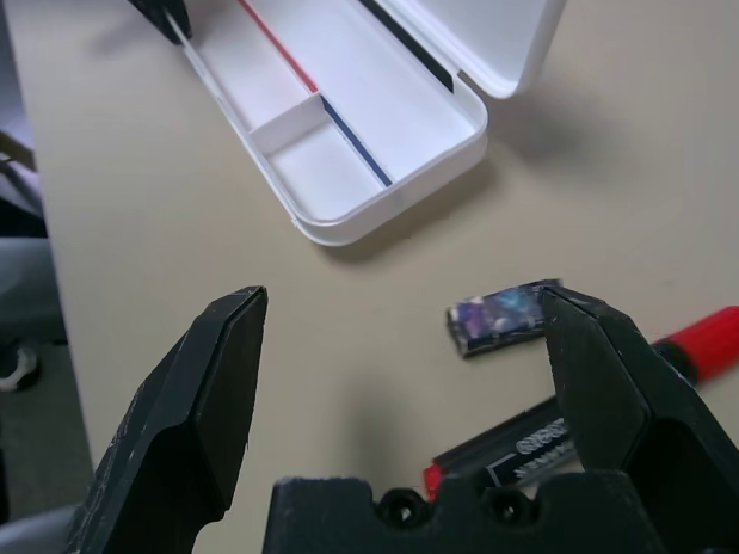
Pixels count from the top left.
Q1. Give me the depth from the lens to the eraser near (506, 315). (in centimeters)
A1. 15.8 cm

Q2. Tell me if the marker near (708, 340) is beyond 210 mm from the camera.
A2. nope

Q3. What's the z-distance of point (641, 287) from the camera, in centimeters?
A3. 16.0 cm

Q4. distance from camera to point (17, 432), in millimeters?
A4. 1000 mm

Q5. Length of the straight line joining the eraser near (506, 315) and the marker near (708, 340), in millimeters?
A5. 61 mm

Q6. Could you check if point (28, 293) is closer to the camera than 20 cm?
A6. nope

